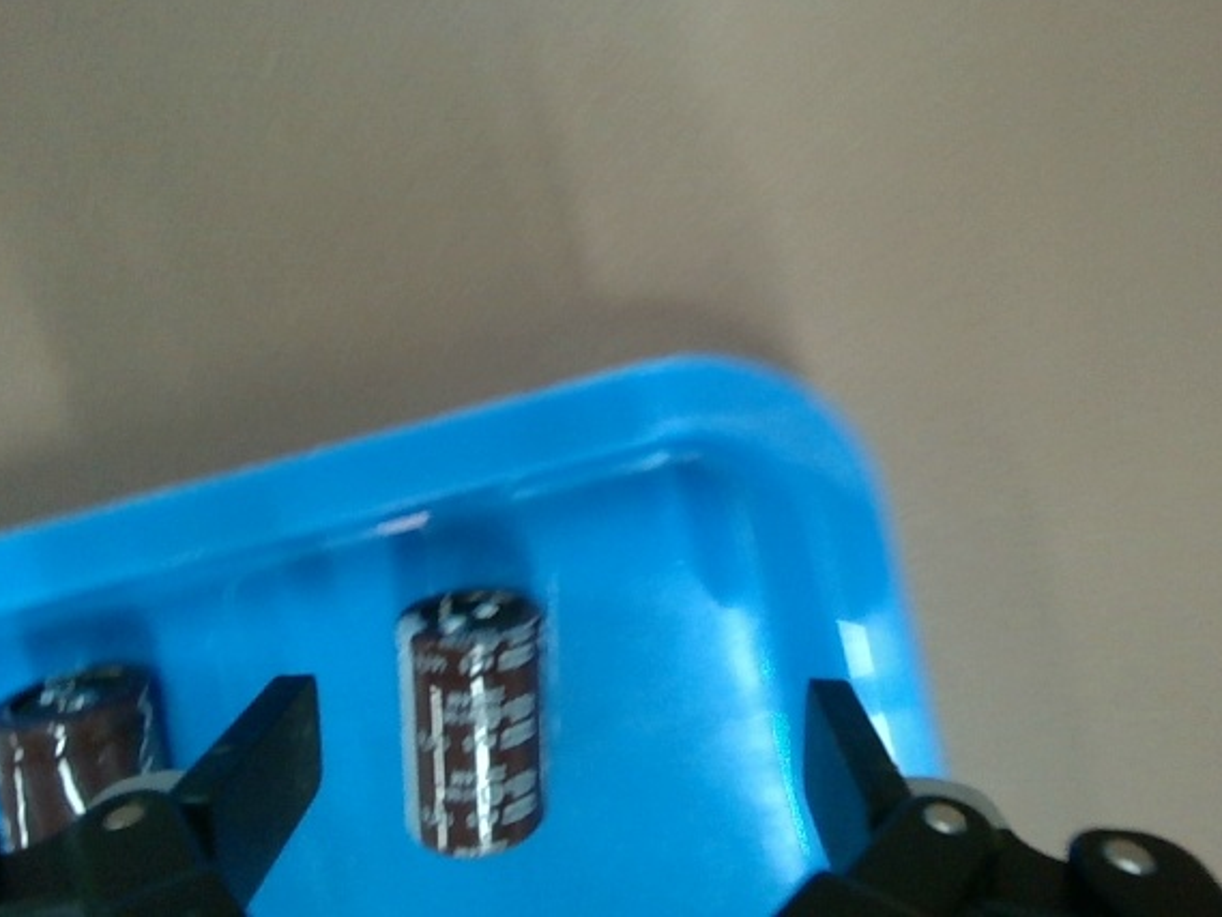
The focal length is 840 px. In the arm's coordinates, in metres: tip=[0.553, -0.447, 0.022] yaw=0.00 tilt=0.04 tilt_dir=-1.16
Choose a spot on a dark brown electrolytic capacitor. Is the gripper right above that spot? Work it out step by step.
Dark brown electrolytic capacitor: pixel (469, 722)
Spot straight below the gripper: (567, 673)
Offset right in the image ≈ -0.017 m
Offset up in the image ≈ 0.004 m
Image right, in the arm's axes = (cos(yaw), sin(yaw)) = (cos(0.00), sin(0.00)) = (1.000, 0.000)
Image up, in the arm's axes = (-sin(yaw), cos(yaw)) = (0.000, 1.000)
Move = offset right × image right + offset up × image up = -0.017 × (1.000, 0.000) + 0.004 × (0.000, 1.000) = (-0.017, 0.004) m
New position = tip + move = (0.553, -0.447) + (-0.017, 0.004) = (0.536, -0.443) m
Length of the move = √((-0.017)² + 0.004²) = 0.017 m
Lined up (within 0.02 m)? 0.017 < 0.02, so yes
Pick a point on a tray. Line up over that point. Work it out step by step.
Tray: pixel (632, 404)
Spot straight below the gripper: (567, 673)
Offset right in the image ≈ 0.015 m
Offset up in the image ≈ 0.065 m
Image right, in the arm's axes = (cos(yaw), sin(yaw)) = (cos(0.00), sin(0.00)) = (1.000, 0.000)
Image up, in the arm's axes = (-sin(yaw), cos(yaw)) = (0.000, 1.000)
Move = offset right × image right + offset up × image up = 0.015 × (1.000, 0.000) + 0.065 × (0.000, 1.000) = (0.015, 0.065) m
New position = tip + move = (0.553, -0.447) + (0.015, 0.065) = (0.568, -0.382) m
Length of the move = √(0.015² + 0.065²) = 0.067 m
Already lined up (within 0.02 m)? 0.067 ≥ 0.02, so no
